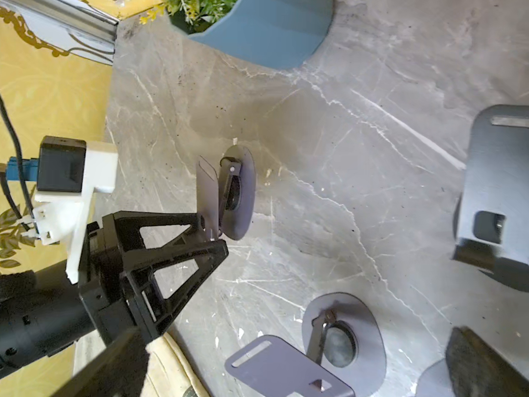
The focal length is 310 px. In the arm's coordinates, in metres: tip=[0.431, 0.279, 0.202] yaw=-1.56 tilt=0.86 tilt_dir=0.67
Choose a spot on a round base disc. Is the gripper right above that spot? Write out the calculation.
Round base disc: at (363, 373)
Where the gripper would land: (434, 275)
Gap right in the image ~ -0.064 m
Gap up in the image ~ -0.081 m
Image right, in the arm's axes = (cos(yaw), sin(yaw)) = (cos(-1.56), sin(-1.56)) = (0.011, -1.000)
Image up, in the arm's axes = (-sin(yaw), cos(yaw)) = (1.000, 0.011)
Move = gap right * image right + gap up * image up = -0.064 * (0.011, -1.000) + (-0.081) * (1.000, 0.011) = (-0.082, 0.063) m
Target = tip + move = (0.431, 0.279) + (-0.082, 0.063) = (0.349, 0.342) m
Distance to move = sqrt((-0.082)**2 + 0.063**2) = 0.103 m
Lined up (within 0.02 m)? 0.103 >= 0.02, so no
